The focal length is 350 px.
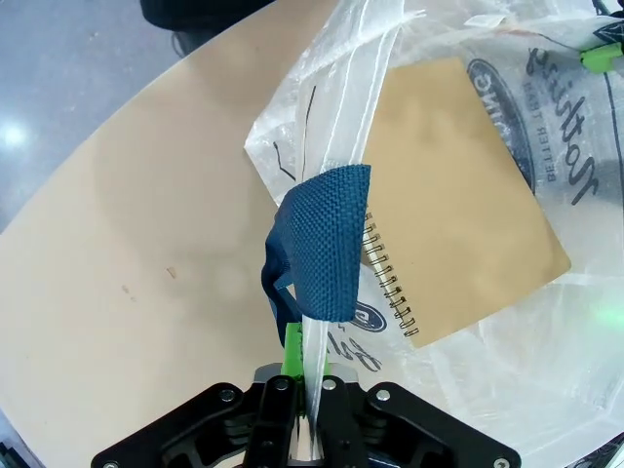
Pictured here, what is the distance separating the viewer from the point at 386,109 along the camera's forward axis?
0.818 ft

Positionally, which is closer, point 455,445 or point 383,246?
point 455,445

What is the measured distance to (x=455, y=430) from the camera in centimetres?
7.8

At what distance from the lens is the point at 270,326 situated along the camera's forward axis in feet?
1.162

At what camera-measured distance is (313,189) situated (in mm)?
94

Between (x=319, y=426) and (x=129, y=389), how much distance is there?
35.7 cm

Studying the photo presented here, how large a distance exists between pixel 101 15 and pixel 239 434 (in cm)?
175.2

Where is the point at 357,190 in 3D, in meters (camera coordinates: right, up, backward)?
(0.012, 0.013, -0.091)

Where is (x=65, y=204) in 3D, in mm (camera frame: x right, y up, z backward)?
(-283, 40, -338)

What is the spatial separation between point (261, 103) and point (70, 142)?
123.4 cm

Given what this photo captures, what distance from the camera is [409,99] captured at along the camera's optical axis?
24.9 centimetres

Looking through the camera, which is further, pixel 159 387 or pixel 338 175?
pixel 159 387

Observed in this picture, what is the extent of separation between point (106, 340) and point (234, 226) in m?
0.199

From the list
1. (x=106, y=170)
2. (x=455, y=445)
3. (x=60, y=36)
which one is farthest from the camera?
(x=60, y=36)

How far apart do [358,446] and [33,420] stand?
0.515 m

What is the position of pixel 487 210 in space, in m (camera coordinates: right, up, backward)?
(0.138, 0.023, -0.253)

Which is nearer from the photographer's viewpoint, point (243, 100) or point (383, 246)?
point (383, 246)

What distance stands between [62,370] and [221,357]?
0.214 m

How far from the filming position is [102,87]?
1.159 meters

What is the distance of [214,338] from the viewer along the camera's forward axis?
0.351m

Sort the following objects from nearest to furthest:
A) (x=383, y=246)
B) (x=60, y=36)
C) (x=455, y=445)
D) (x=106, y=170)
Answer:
(x=455, y=445), (x=383, y=246), (x=106, y=170), (x=60, y=36)

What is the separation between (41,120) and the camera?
113.1cm

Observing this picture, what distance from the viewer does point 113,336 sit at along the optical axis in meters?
0.342
